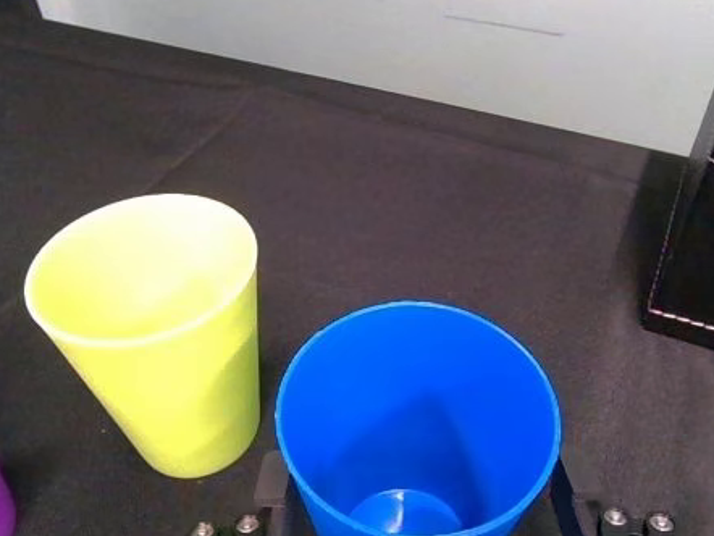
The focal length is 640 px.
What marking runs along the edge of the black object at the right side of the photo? A thin, light dashed line that looks like stitching runs along its edge.
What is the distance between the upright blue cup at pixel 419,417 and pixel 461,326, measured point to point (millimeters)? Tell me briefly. It comes to 33 millimeters.
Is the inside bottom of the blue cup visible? Yes, it is
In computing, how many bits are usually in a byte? Eight bits
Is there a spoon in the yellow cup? No, there is no spoon visible in the yellow cup.
